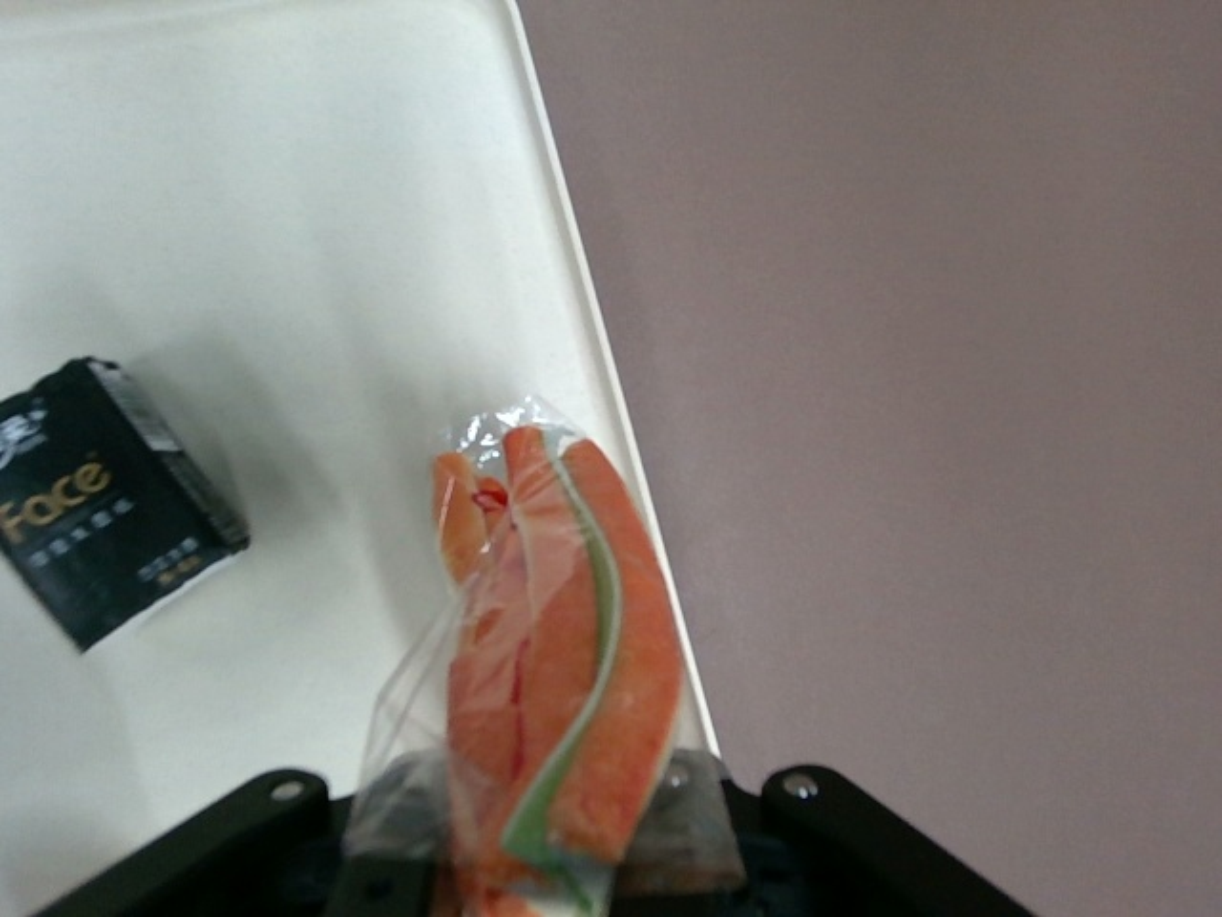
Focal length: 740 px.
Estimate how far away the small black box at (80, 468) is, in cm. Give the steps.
True span ≈ 7.2 cm
Opposite edges: (28, 390), (167, 598)
Span in the image = sqrt((167 - 28)^2 + (598 - 390)^2) = 250 px
Depth = focal length * true span / span in the image = 740 * 7.2 / 250 = 21.3 cm
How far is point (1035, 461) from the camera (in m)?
0.314
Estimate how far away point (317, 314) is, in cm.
25.8
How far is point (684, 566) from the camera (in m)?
0.284
